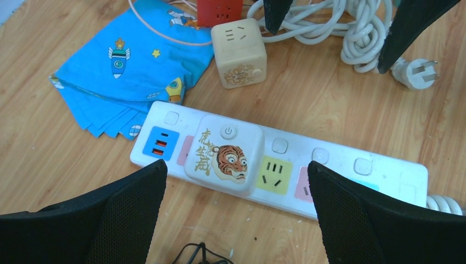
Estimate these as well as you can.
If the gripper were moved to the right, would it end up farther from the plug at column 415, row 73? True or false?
False.

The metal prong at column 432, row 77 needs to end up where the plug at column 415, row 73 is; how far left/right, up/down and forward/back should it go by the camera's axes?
1.3 cm to the left, 0.6 cm up, 0.8 cm forward.

